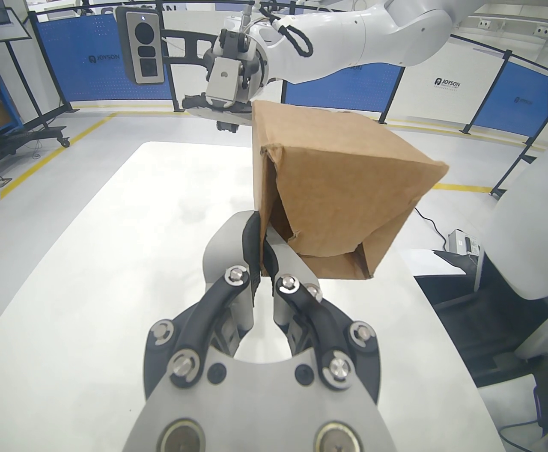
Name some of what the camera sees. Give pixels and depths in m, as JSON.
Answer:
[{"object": "carton", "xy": [343, 193], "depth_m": 0.090}, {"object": "white counter", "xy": [107, 256], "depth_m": 0.316}]

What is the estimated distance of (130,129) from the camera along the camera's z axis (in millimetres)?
2221

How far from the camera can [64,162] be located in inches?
66.08

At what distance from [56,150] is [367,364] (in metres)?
2.81

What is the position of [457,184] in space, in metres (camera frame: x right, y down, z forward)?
(1.865, -0.435, 1.844)

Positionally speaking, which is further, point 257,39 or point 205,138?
point 205,138

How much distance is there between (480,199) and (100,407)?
2.62 metres

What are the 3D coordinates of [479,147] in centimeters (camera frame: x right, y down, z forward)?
(300.7, -114.7, 259.8)

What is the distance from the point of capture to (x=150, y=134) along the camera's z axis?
216.5cm

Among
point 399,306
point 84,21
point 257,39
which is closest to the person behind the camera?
point 257,39

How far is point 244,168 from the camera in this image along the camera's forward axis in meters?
0.54

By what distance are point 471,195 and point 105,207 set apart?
2562 millimetres

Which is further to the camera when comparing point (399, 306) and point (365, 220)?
point (399, 306)

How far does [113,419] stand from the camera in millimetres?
179

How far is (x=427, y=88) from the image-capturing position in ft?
8.63

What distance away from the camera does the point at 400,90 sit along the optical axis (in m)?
2.66

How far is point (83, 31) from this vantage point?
2042 millimetres

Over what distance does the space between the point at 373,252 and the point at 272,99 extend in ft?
10.38
